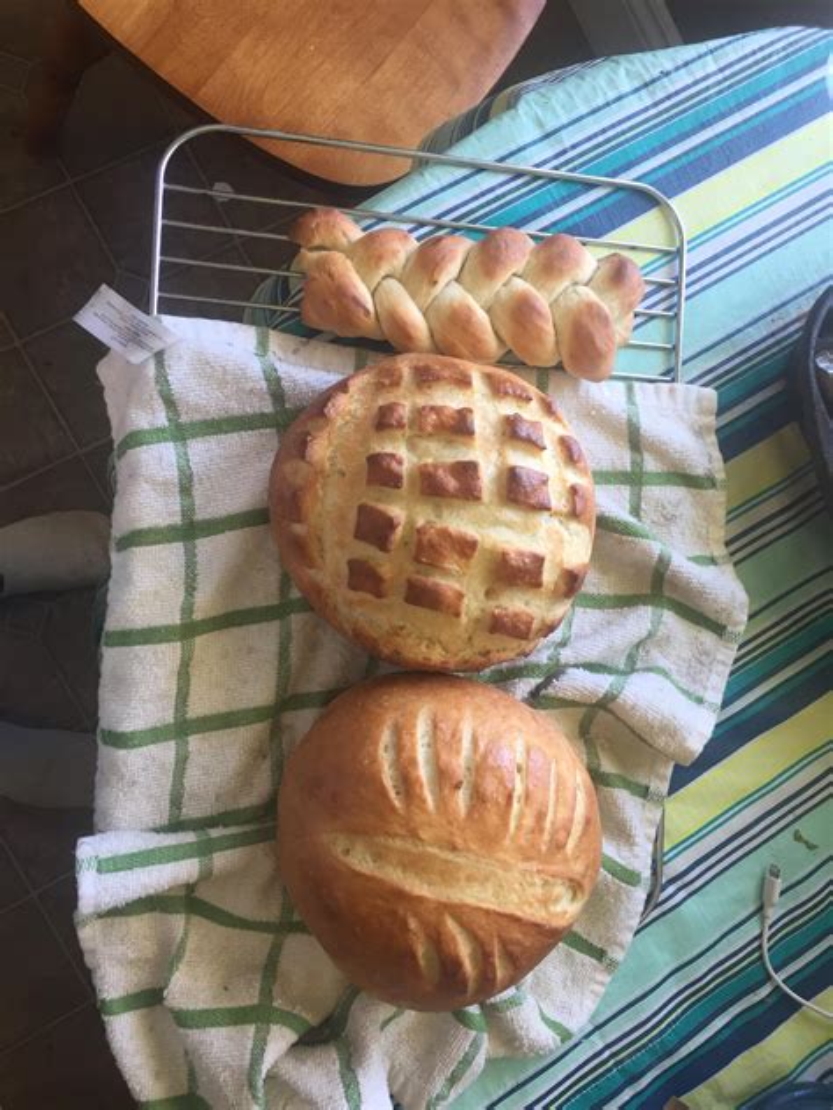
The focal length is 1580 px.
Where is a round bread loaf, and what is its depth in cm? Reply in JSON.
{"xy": [436, 836], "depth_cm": 94.4}
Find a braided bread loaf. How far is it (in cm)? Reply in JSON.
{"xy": [470, 294], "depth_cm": 103.2}
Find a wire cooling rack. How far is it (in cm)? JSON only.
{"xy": [290, 285], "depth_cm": 109.0}
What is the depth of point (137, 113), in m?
1.448
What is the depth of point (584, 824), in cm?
99.0
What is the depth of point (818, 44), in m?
1.200
